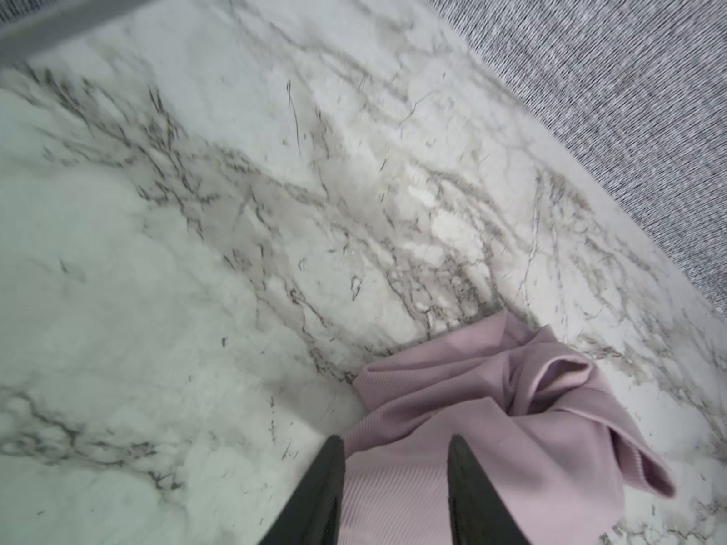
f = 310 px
- Locate the cloth and estimate the distance from the camera (meters). Not visible? Then just say "N/A".
- (488,401), 0.157 metres
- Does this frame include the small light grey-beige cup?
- nope
